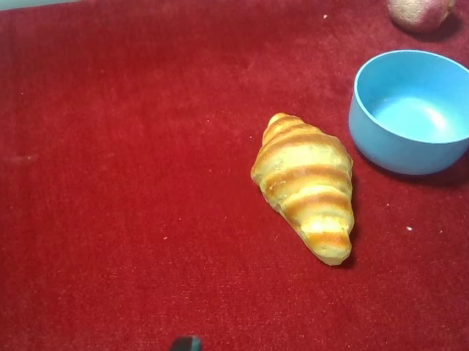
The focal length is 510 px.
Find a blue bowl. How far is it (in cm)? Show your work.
Position in the image: (418, 111)
Opposite edges: (409, 174), (429, 52)
Size in pixels = √((429 - 409)² + (174 - 52)²) = 124 px
Physical size ≈ 10.9 cm
Distance = focal length × physical size / size in pixels = 510 × 10.9 / 124 = 44.8 cm
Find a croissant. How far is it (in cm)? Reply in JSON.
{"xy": [306, 187], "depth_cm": 37.8}
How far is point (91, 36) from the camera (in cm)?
52.6
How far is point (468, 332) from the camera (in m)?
0.355
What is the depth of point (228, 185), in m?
0.422
